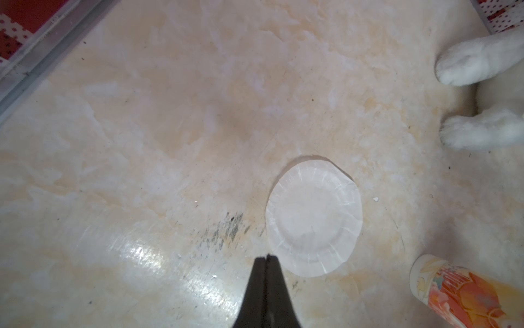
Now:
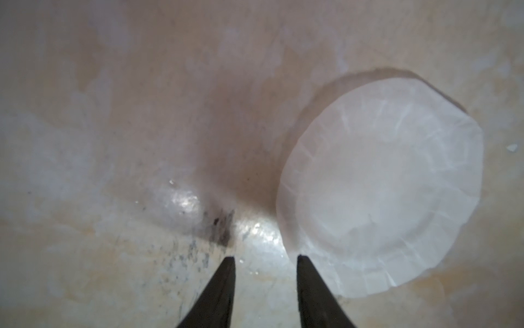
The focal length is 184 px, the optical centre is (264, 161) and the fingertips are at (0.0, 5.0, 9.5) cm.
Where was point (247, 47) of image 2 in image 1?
[261, 139]
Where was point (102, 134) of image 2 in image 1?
[190, 164]
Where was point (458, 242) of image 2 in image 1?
[357, 247]
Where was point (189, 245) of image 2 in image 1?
[214, 232]
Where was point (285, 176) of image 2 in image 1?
[271, 197]
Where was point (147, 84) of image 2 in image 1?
[217, 146]
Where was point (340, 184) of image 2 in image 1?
[297, 206]
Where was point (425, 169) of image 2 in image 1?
[336, 204]
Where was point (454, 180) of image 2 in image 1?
[350, 210]
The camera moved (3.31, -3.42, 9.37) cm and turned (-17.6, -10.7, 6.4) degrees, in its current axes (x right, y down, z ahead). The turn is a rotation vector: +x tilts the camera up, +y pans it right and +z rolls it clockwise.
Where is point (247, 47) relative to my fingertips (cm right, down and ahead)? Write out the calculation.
Match in image 1: (261, 139)
Lens distortion: small
Without the rotation = (261, 139) rotated by (17.6, 10.7, -6.4) degrees = (291, 75)
Disparity in x = 291 - 247 = 44 px
Pixels from centre = 291 - 264 = 27 px
Depth = (focal length × move right - pixels from centre × move ahead) / disparity = (184 × 3.31 - 27 × 9.37) / 44 = (609.04 - 252.99) / 44 = 356.05 / 44 = 8.1 cm
Right of the camera ≈ -0.8 cm
Down from the camera ≈ -4.7 cm
Offset = (right, down, depth) - fingertips = (-0.8, -4.7, 8.1) - (0.0, 5.0, 9.5) = (-0.8, -9.7, -1.4) cm
Would the fingertips close on that exact spot? no
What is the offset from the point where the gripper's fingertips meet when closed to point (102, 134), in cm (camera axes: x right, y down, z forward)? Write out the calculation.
Match in image 1: (190, 164)
Lens distortion: small
Without the rotation = (190, 164) rotated by (17.6, 10.7, -6.4) degrees = (223, 114)
Disparity in x = 223 - 102 = 121 px
Pixels from centre = 223 - 264 = -41 px
Depth = (focal length × move right - pixels from centre × move ahead) / disparity = (184 × 3.31 - (-41) × 9.37) / 121 = (609.04 - (-384.17)) / 121 = 993.21 / 121 = 8.2 cm
Right of the camera = (x - centre x) × depth / focal length = (102 - 264) × 8.2 / 184 = -7.2 cm
Down from the camera = (y - centre y) × depth / focal length = (134 - 161) × 8.2 / 184 = -1.2 cm
Offset = (right, down, depth) - fingertips = (-7.2, -1.2, 8.2) - (0.0, 5.0, 9.5) = (-7.2, -6.2, -1.3) cm
Would the fingertips close on that exact spot? no
